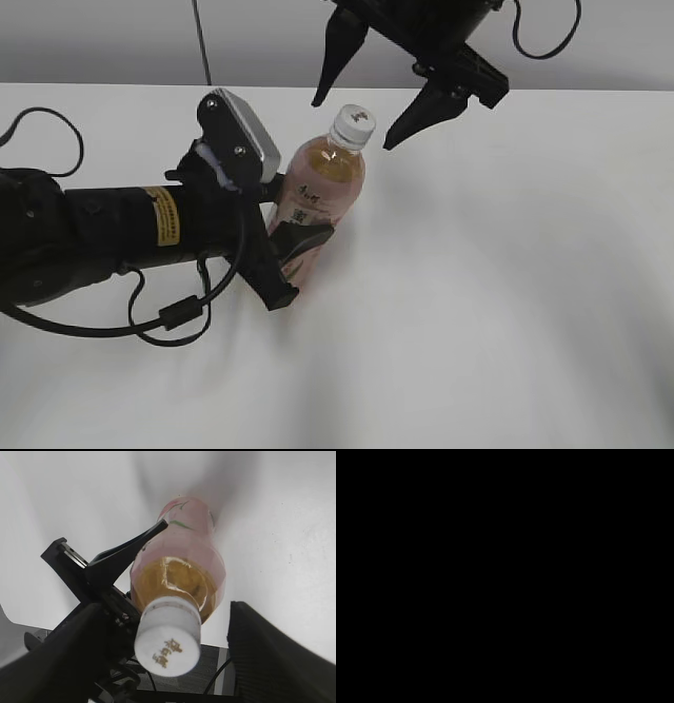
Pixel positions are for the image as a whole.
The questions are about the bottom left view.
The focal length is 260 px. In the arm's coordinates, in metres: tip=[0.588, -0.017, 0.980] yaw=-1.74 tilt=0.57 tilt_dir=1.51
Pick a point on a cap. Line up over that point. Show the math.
Cap: pixel (168, 636)
Going straight down, the gripper lands at: (166, 621)
Error right in the image ~ 0.003 m
Error up in the image ~ -0.002 m
Image right, in the arm's axes = (cos(yaw), sin(yaw)) = (cos(-1.74), sin(-1.74)) = (-0.168, -0.986)
Image up, in the arm's axes = (-sin(yaw), cos(yaw)) = (0.986, -0.168)
Move = error right * image right + error up * image up = 0.003 * (-0.168, -0.986) + (-0.002) * (0.986, -0.168) = (-0.002, -0.003) m
New position = tip + move = (0.588, -0.017) + (-0.002, -0.003) = (0.586, -0.020) m
Distance to move = sqrt((-0.002)**2 + (-0.003)**2) = 0.004 m
Already lined up (within 0.02 m)? 0.004 < 0.02, so yes
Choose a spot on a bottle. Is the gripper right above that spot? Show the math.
Bottle: pixel (184, 567)
Going straight down, the gripper lands at: (166, 621)
Error right in the image ~ -0.010 m, ignoring height (the point only appears right of the landing spot because of the viewpoint)
Error up in the image ~ 0.010 m
Image right, in the arm's axes = (cos(yaw), sin(yaw)) = (cos(-1.74), sin(-1.74)) = (-0.168, -0.986)
Image up, in the arm's axes = (-sin(yaw), cos(yaw)) = (0.986, -0.168)
Move = error right * image right + error up * image up = -0.010 * (-0.168, -0.986) + 0.010 * (0.986, -0.168) = (0.012, 0.008) m
New position = tip + move = (0.588, -0.017) + (0.012, 0.008) = (0.600, -0.009) m
Distance to move = sqrt(0.012**2 + 0.008**2) = 0.014 m
Lined up (within 0.02 m)? 0.014 < 0.02, so yes
